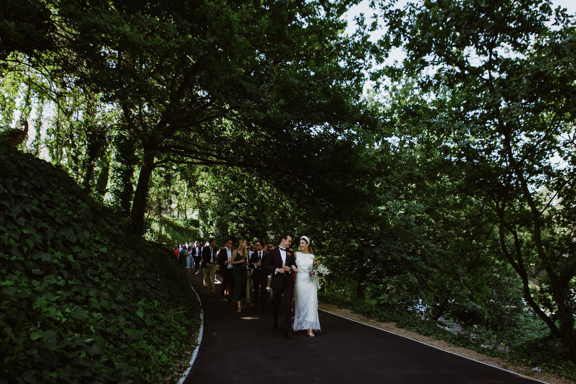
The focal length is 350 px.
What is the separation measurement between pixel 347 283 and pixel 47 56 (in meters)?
14.7

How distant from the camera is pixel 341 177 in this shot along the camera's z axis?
406 inches

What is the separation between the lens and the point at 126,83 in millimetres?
7125

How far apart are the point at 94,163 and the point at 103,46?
10.6m

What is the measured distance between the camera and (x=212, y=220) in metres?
25.4

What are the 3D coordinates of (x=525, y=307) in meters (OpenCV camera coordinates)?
(10.37, 5.06, 15.22)

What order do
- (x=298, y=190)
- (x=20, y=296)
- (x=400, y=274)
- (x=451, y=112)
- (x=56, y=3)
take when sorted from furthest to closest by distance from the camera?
(x=400, y=274), (x=298, y=190), (x=451, y=112), (x=56, y=3), (x=20, y=296)

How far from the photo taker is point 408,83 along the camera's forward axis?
1026 inches

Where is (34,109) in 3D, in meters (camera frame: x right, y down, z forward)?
(-12.53, -4.05, 17.06)

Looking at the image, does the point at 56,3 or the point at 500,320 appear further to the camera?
the point at 500,320

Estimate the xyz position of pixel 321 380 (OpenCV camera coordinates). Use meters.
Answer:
(0.51, 2.82, 5.15)

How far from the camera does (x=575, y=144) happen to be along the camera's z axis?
8967 mm

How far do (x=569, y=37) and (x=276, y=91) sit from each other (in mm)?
6424

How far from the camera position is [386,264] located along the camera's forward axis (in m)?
14.4

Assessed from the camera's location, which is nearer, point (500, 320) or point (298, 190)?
point (298, 190)

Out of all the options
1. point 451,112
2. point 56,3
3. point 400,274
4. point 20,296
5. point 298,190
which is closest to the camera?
point 20,296

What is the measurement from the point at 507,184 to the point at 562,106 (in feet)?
7.31

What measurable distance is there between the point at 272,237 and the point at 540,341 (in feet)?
28.2

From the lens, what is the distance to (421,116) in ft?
33.3

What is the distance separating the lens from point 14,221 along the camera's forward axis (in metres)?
5.22

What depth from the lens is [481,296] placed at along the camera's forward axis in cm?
1564

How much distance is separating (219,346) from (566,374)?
22.2 ft

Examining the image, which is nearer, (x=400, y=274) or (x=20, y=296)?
(x=20, y=296)
